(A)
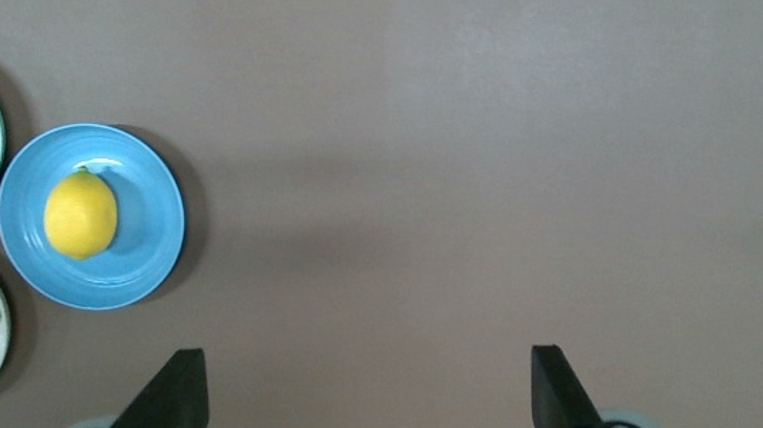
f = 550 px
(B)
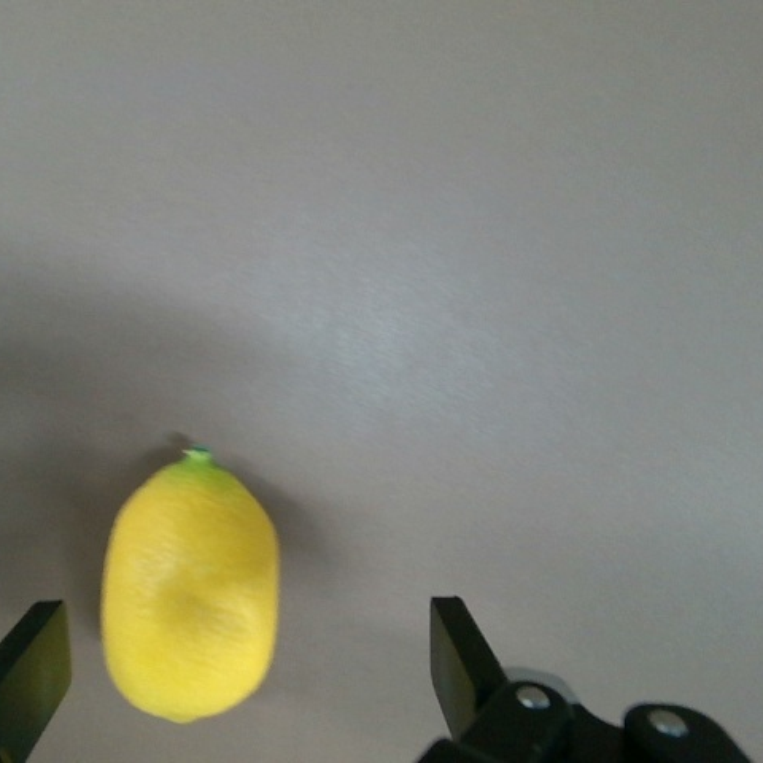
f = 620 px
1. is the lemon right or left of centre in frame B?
left
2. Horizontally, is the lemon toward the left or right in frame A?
left
